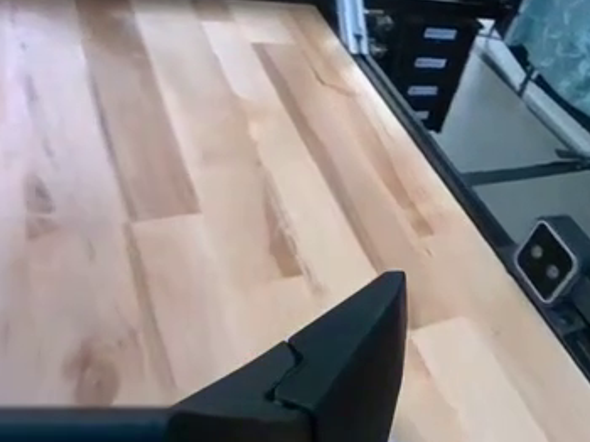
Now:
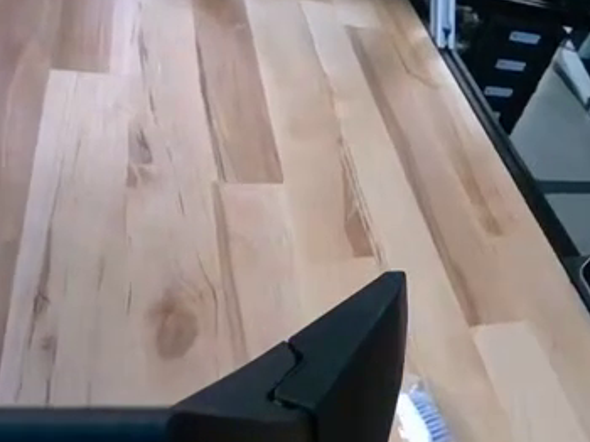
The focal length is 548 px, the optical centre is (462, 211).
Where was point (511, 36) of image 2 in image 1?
[426, 33]
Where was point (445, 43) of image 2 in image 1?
[358, 48]
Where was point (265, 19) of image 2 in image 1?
[165, 45]
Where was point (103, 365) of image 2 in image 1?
hidden
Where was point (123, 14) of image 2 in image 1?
[5, 57]
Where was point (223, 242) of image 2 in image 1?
[140, 283]
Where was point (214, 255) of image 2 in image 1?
[132, 298]
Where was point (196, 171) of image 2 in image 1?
[103, 213]
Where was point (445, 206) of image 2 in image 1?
[373, 214]
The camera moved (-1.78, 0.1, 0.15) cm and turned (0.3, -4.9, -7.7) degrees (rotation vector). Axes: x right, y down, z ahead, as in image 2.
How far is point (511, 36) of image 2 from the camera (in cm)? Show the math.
Same point in image 1: (426, 33)
Lens distortion: small
Corrected for the turn = (426, 33) rotated by (-0.3, 4.9, 7.7) degrees = (497, 36)
Disparity in x = 497 − 511 = -14 px
Pixels from centre = 497 − 462 = 35 px
Depth = (focal length × move right − pixels from centre × move ahead) / disparity = (548 × (-1.78) − 35 × 0.15) / (-14) = (-975.44 − 5.25) / (-14) = -980.69 / (-14) = 70.0 cm
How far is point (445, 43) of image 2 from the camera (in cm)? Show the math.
Same point in image 1: (358, 48)
Lens distortion: small
Corrected for the turn = (358, 48) rotated by (-0.3, 4.9, 7.7) degrees = (428, 44)
Disparity in x = 428 − 445 = -17 px
Pixels from centre = 428 − 462 = -34 px
Depth = (focal length × move right − pixels from centre × move ahead) / disparity = (548 × (-1.78) − (-34) × 0.15) / (-17) = (-975.44 − (-5.1)) / (-17) = -970.34 / (-17) = 57.1 cm
